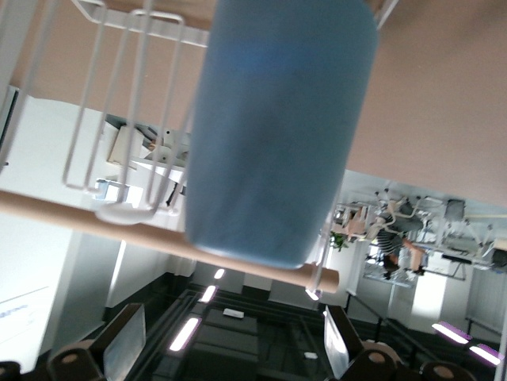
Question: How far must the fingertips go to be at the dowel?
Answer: Around 10.0 cm, I'd say.

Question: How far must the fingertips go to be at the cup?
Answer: Around 9.6 cm, I'd say.

